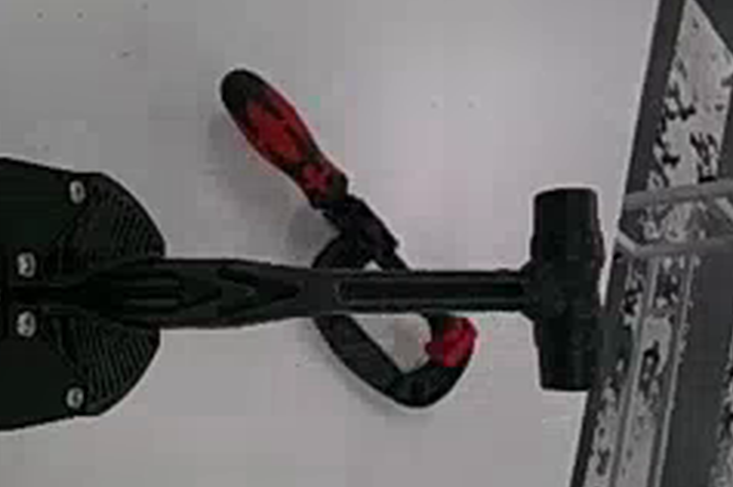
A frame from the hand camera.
Looking at this picture, how long is the red handle at 272,127? Use inches. A rough figure will do.
Answer: around 3 inches
